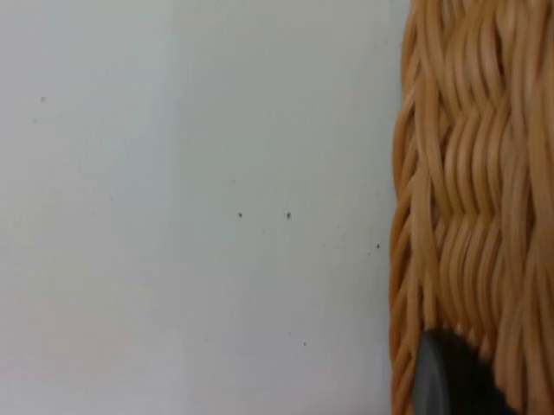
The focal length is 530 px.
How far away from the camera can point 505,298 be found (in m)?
0.10

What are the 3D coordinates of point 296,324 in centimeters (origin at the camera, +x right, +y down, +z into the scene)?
(0.5, 3.1, 15.3)

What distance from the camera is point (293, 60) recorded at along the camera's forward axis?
5.68 inches

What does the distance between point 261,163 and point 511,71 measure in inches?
2.61

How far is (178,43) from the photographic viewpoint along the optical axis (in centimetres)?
13.0

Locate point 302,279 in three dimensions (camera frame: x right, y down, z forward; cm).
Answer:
(0.6, 1.8, 15.2)

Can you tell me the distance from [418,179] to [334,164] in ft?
0.11

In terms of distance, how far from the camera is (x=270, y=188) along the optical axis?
0.14 meters

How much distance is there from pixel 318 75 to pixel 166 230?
59 millimetres

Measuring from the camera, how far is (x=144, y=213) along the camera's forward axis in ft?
0.43

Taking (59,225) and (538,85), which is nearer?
(538,85)

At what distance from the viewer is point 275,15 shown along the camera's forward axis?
14.1 cm

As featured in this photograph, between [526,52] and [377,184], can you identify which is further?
[377,184]

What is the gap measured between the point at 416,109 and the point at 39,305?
10.0 centimetres

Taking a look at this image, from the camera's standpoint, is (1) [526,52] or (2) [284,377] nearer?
(1) [526,52]

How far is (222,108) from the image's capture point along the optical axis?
137mm

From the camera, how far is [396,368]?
134mm

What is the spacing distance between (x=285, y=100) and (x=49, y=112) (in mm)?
59

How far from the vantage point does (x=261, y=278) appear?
0.15m

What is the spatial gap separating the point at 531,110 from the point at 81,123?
0.09 metres

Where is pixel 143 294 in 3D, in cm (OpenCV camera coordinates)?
(-3.4, 1.9, 13.3)
